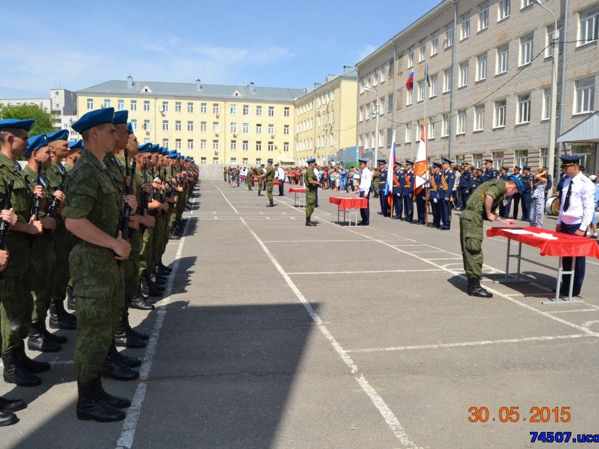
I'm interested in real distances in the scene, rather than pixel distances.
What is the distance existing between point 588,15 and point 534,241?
21689mm

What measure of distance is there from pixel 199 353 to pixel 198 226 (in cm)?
1154

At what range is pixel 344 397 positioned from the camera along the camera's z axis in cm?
425

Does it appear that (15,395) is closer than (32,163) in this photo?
Yes

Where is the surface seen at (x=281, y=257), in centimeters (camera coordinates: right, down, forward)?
(-39, 69, 1096)

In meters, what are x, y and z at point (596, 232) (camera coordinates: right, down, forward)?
(8.68, 0.24, 15.23)

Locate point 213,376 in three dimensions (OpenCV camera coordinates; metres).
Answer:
(-0.78, 1.36, 4.67)

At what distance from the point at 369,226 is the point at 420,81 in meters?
28.5

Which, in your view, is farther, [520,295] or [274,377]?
[520,295]

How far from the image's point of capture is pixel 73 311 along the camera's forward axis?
6761 mm

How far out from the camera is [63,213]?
3592 mm

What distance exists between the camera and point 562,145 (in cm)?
2341

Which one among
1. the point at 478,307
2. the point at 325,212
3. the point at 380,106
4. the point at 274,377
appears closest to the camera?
the point at 274,377

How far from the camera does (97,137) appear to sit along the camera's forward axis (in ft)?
12.6

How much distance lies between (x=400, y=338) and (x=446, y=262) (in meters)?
5.09

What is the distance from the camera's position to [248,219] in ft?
62.7

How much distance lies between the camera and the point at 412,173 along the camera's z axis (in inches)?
770

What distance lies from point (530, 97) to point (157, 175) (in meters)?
24.3

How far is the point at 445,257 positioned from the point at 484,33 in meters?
26.4

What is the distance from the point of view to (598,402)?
165 inches

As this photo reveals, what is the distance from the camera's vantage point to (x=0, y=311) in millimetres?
4052

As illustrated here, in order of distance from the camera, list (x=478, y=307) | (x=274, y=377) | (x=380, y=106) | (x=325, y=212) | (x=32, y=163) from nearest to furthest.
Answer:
(x=274, y=377)
(x=32, y=163)
(x=478, y=307)
(x=325, y=212)
(x=380, y=106)

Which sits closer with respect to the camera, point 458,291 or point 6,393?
point 6,393
